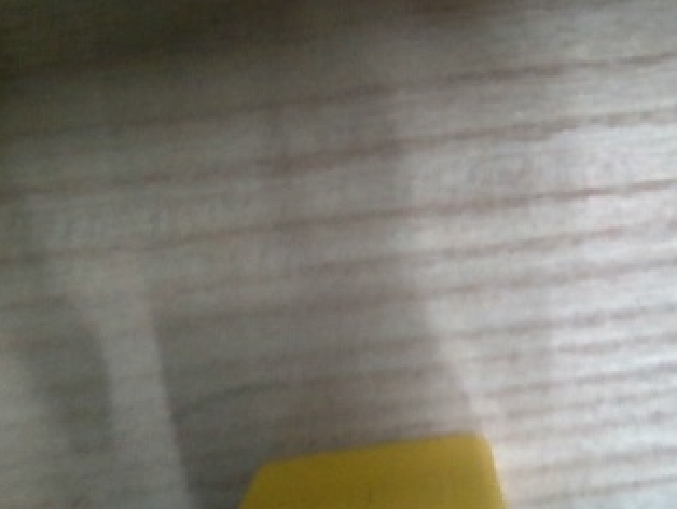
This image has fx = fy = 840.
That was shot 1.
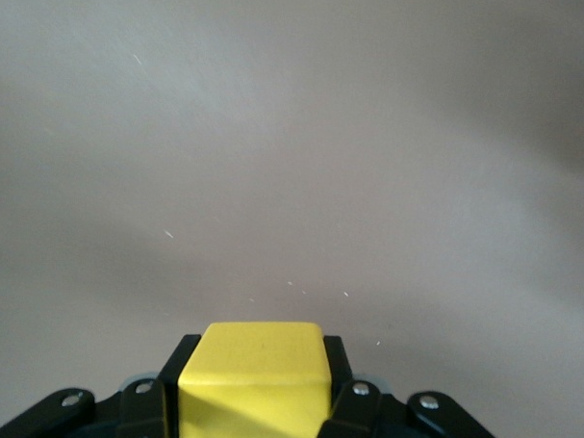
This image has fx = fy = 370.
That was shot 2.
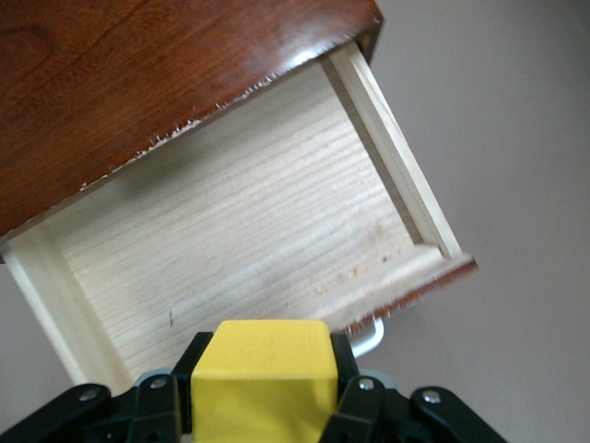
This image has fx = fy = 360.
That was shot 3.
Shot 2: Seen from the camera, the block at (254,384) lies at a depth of 4.7 in.
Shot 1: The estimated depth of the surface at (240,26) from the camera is 6.4 in.
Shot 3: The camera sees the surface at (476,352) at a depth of 17.1 in.
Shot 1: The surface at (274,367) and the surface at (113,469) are 1.6 in apart.
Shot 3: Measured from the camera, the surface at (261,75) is 9.2 in away.
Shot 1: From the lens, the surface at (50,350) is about 6.9 in away.
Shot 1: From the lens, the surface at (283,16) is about 6.3 in away.
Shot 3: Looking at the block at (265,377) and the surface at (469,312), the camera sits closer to the block at (265,377).
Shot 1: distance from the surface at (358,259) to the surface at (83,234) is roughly 2.1 in
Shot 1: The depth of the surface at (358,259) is 6.6 in.
